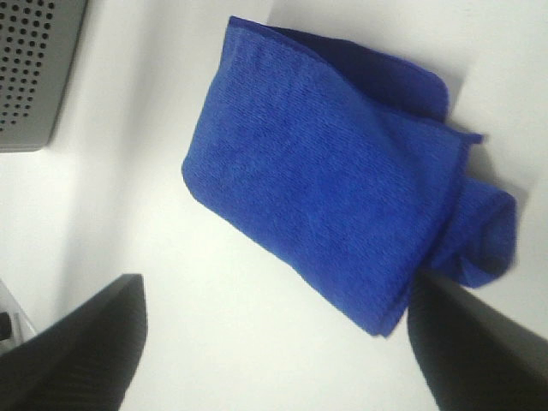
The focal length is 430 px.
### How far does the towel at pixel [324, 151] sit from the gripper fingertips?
10.6 cm

